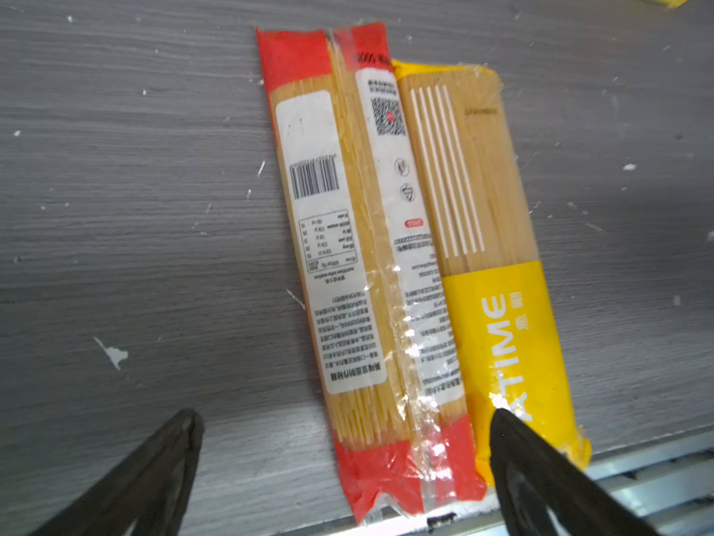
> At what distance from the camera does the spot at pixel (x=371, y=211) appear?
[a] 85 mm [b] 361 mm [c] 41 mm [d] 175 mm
d
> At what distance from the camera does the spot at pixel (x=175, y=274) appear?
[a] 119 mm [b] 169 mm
b
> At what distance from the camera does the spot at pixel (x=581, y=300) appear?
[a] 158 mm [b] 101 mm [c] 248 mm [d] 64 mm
c
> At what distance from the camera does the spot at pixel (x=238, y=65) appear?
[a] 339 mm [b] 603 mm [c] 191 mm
c
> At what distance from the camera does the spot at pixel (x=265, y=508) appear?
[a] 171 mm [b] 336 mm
a
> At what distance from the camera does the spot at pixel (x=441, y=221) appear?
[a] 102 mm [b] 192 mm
b
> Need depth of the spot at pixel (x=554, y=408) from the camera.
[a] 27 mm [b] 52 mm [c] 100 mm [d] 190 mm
d
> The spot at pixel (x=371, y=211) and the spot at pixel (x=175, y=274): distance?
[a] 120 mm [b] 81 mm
a
